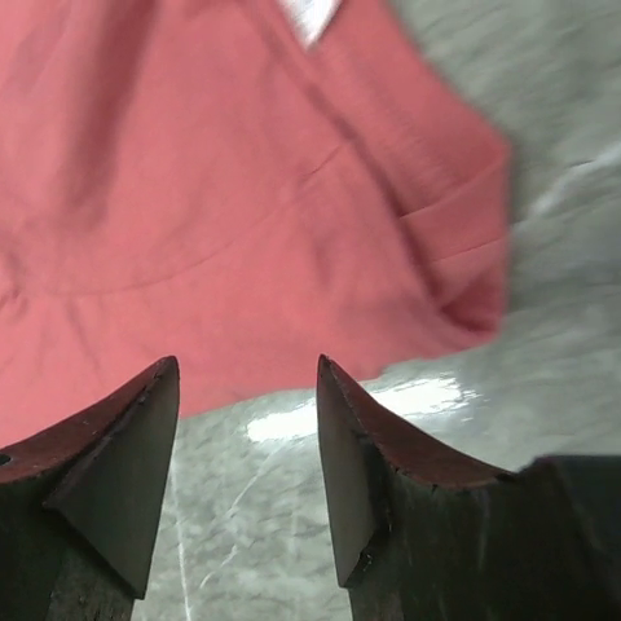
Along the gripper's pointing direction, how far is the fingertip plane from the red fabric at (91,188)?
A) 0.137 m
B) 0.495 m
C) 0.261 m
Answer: A) 0.137 m
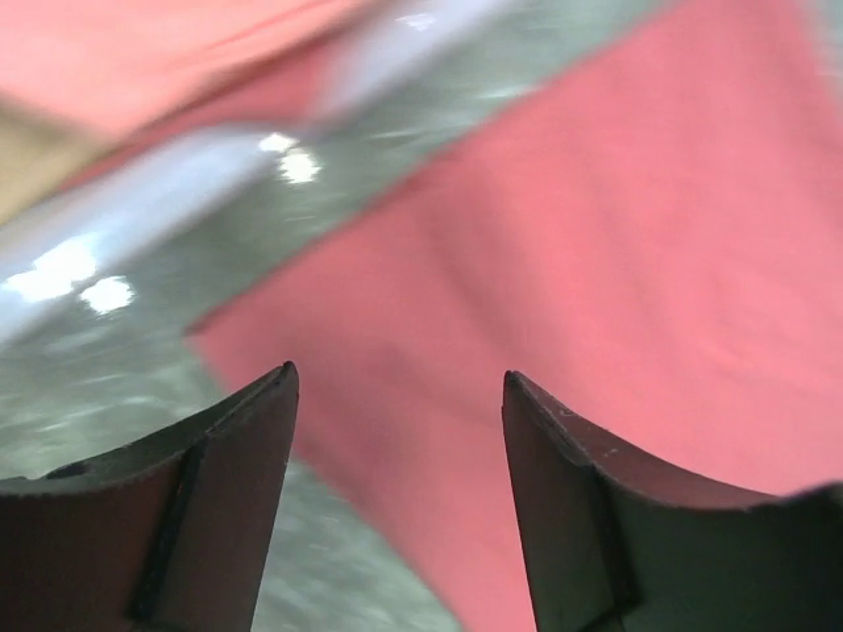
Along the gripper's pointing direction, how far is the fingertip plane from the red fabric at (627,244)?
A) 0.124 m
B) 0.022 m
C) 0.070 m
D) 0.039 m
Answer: A) 0.124 m
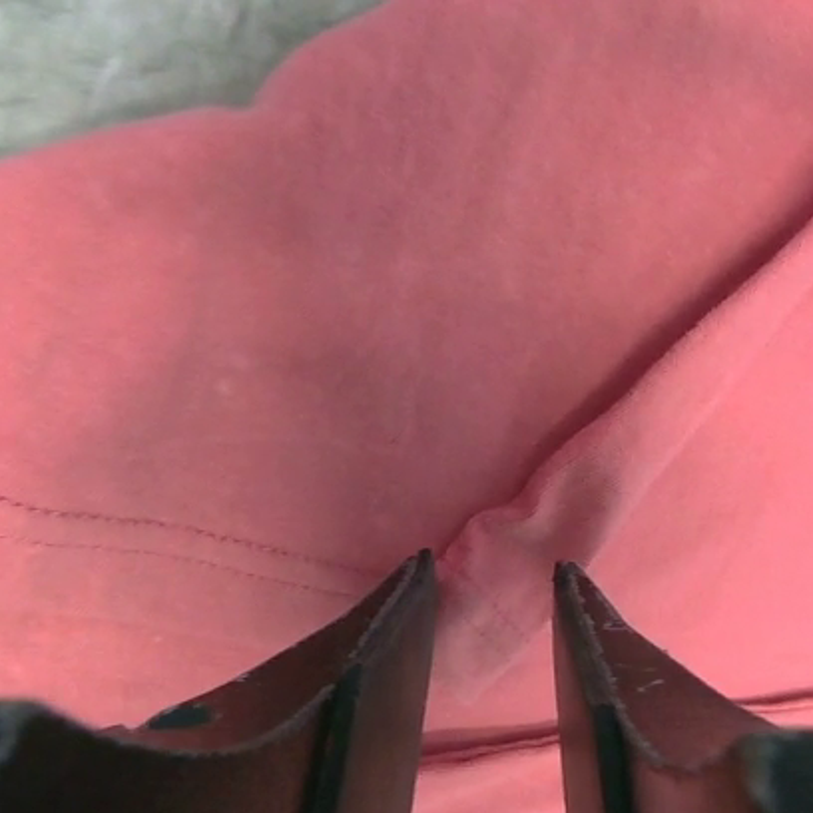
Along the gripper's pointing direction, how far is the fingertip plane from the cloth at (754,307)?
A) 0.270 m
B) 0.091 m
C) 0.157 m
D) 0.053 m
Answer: D) 0.053 m
